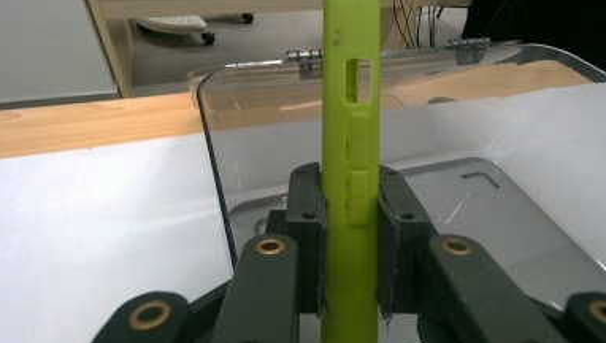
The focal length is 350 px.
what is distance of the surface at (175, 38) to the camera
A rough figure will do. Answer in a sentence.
The estimated depth of the surface at (175, 38) from the camera is 1780 mm.
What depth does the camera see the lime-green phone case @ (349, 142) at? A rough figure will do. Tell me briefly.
The depth of the lime-green phone case @ (349, 142) is 90 mm.
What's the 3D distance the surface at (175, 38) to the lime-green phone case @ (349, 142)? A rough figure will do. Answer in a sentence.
The straight-line distance between the surface at (175, 38) and the lime-green phone case @ (349, 142) is 1940 mm.
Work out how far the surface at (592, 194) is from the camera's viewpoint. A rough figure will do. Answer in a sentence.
The surface at (592, 194) appears at a camera distance of 213 mm.
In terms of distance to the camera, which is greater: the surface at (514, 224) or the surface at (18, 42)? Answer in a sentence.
Of the surface at (514, 224) and the surface at (18, 42), the more distant from the viewpoint is the surface at (18, 42).
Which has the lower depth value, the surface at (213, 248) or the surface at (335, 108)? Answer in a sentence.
Between the surface at (213, 248) and the surface at (335, 108), the one more in the foreground is the surface at (335, 108).
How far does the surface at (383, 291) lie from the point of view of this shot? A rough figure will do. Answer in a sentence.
In camera coordinates, the surface at (383, 291) has a depth of 85 mm.
